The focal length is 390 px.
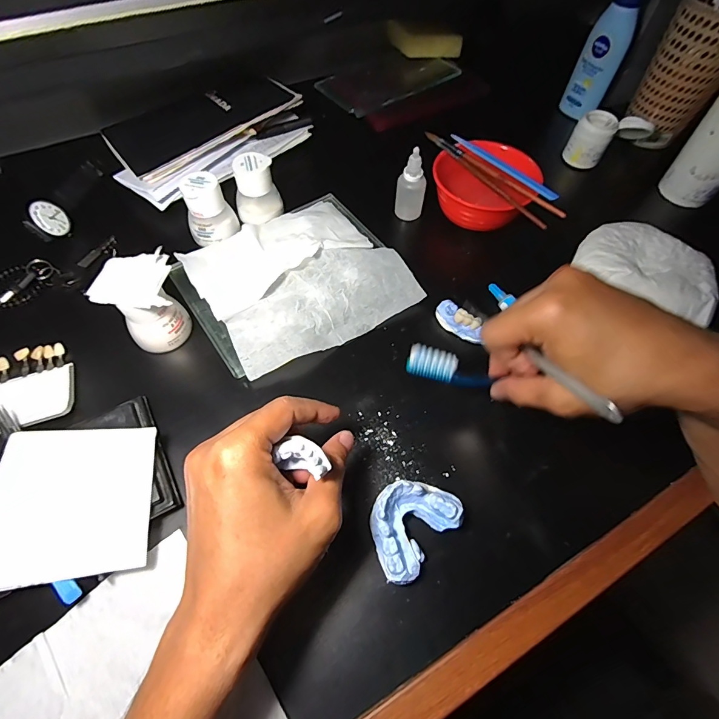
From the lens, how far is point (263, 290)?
0.36m

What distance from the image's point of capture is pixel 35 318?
360mm

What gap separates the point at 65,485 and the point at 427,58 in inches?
27.87

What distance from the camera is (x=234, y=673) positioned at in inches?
6.96

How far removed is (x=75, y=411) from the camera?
31.7 cm

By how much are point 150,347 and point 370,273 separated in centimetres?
21.0

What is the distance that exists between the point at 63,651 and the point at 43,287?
0.31 metres

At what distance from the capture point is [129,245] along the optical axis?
455 mm

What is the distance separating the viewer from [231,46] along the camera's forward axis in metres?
0.48

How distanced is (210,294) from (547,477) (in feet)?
1.05

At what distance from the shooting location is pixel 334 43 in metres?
0.55

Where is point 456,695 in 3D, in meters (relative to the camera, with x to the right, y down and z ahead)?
(0.057, 0.199, 0.230)

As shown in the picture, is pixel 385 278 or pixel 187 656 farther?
pixel 385 278

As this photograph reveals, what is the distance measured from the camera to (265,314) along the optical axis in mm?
353

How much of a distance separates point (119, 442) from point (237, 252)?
199 mm

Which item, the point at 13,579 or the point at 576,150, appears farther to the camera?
the point at 576,150

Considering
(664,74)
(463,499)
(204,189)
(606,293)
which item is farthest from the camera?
(664,74)

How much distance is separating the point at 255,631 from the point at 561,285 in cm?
24.9

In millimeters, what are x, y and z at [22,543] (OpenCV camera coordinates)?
(-219, 120, 252)

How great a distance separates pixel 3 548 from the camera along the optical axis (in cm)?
24.8

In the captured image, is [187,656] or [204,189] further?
[204,189]

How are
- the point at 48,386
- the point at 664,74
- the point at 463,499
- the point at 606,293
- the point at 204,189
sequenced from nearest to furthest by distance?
1. the point at 606,293
2. the point at 463,499
3. the point at 48,386
4. the point at 204,189
5. the point at 664,74

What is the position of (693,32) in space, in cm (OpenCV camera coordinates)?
(35.5, -34.7, 41.1)
